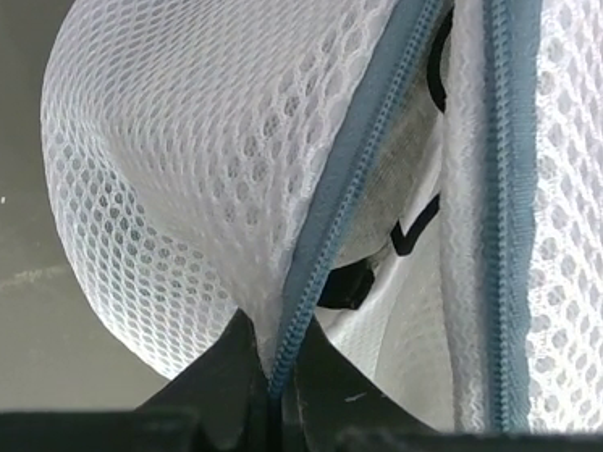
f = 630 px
Answer this for the image: the spot at x=70, y=323 closer to the camera than the spot at x=325, y=391?
no
distance camera the laundry bag located at x=217, y=110
Answer in m. A rough figure will do.
about 0.12 meters
Does the gap between the lens and the spot at x=59, y=396 exceed 0.1 meters?
yes
Find out if the spot at x=78, y=78 is farther than 0.2 meters from the camera
no
How far into the scene is the spot at x=403, y=444, counting from the camera? Answer in m. A rough figure will do.
about 0.03 meters
Quick one: the spot at x=185, y=354 nearer the lens than the spot at x=96, y=367?
yes
